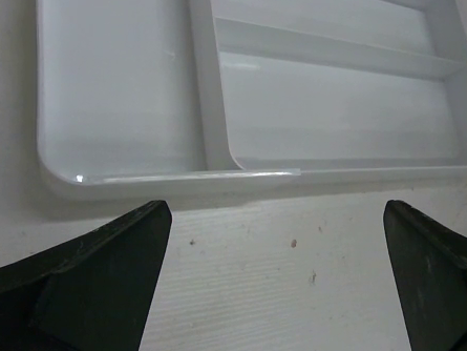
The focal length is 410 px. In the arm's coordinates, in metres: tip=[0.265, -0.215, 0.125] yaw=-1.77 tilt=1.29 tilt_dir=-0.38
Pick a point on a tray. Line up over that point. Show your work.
Tray: pixel (217, 105)
Where the gripper would land: (181, 250)
Gap right in the picture ≈ 0.003 m
Gap up in the picture ≈ 0.080 m
Picture right, in the arm's axes = (cos(yaw), sin(yaw)) = (cos(-1.77), sin(-1.77)) = (-0.198, -0.980)
Picture up, in the arm's axes = (-sin(yaw), cos(yaw)) = (0.980, -0.198)
Move = gap right × picture right + gap up × picture up = 0.003 × (-0.198, -0.980) + 0.080 × (0.980, -0.198) = (0.078, -0.019) m
New position = tip + move = (0.265, -0.215) + (0.078, -0.019) = (0.343, -0.234) m
Distance to move = √(0.078² + (-0.019)²) = 0.080 m
Already lined up (within 0.02 m)? 0.080 ≥ 0.02, so no
